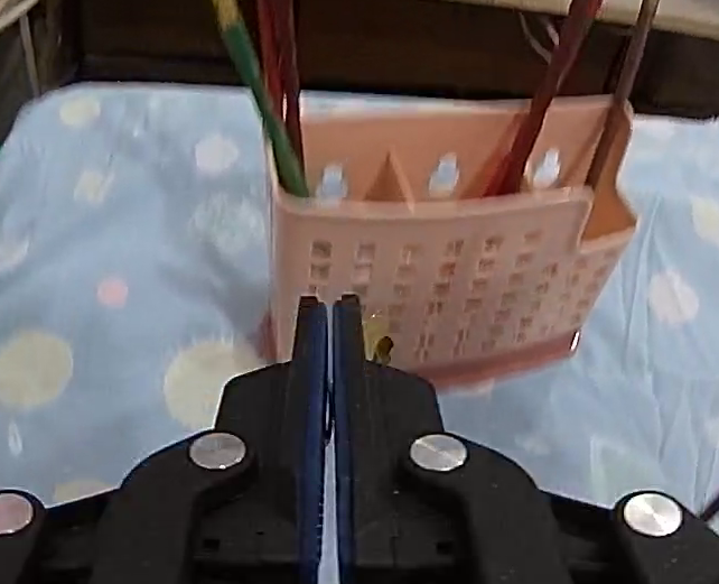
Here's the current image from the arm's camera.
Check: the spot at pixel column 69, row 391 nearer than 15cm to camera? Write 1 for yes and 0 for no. 0
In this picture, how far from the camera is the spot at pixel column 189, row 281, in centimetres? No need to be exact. Approx. 41cm
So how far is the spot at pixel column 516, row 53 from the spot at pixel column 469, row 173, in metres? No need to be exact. Approx. 0.51m
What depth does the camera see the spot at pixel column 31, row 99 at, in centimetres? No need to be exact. Approx. 71cm
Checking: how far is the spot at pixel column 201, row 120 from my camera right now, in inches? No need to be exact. Approx. 19in
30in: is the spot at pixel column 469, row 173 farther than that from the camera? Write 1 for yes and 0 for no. 0
